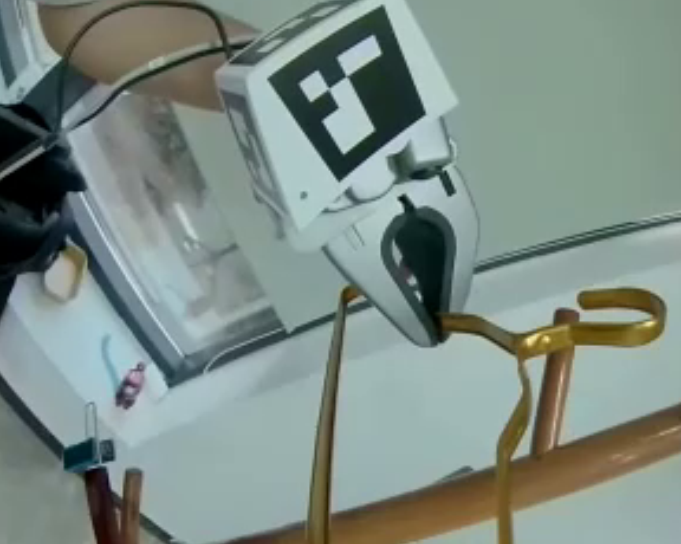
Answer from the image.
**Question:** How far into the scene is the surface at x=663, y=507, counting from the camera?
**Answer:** 77.4 cm

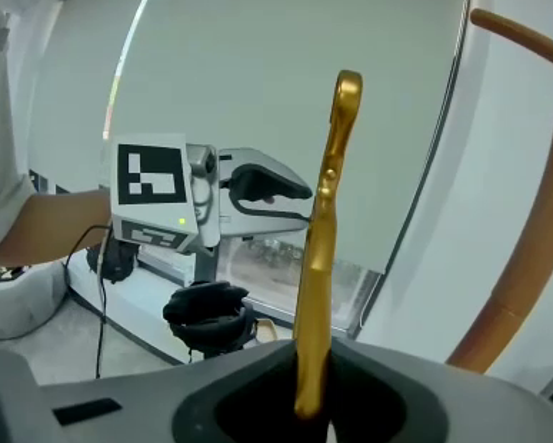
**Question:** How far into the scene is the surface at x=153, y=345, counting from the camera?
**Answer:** 105.5 cm

